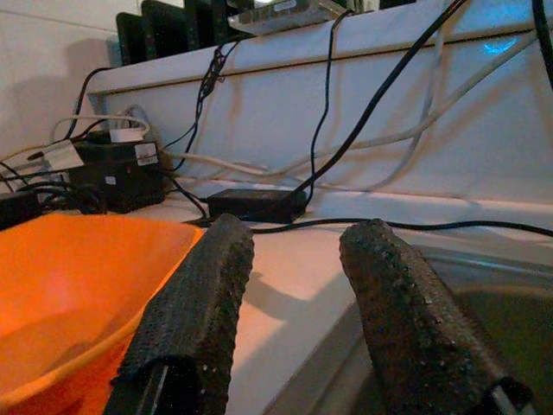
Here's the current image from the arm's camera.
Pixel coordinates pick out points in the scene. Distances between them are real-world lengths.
Input: distance from pixel [160, 72] to pixel [377, 360]?
Output: 561 mm
Input: What's the z-distance of pixel [333, 311] from the camera?
Output: 251 mm
Input: What distance is pixel [160, 72] from the camera at?
Output: 543 mm
Input: Tell me the distance between the camera and pixel [338, 76].
Output: 395 mm
Input: What's the distance from my viewpoint to pixel [24, 108]?
Output: 601 mm
Input: 1200 mm — is pixel [142, 90] closer than that to the camera?
Output: yep
